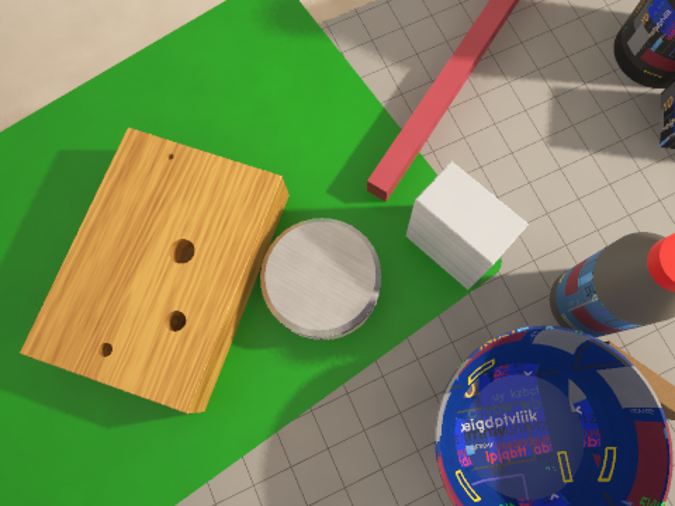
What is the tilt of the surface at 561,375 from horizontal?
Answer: 50°
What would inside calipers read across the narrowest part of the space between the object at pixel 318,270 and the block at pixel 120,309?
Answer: 7 millimeters
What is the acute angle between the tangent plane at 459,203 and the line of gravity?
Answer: 90°
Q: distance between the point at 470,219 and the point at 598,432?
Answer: 174 millimeters
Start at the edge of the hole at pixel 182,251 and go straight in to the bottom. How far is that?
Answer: 23 millimeters
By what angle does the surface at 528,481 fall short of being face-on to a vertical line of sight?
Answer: 0°
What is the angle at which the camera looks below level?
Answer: 75°
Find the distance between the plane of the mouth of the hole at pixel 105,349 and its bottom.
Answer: 15 millimeters
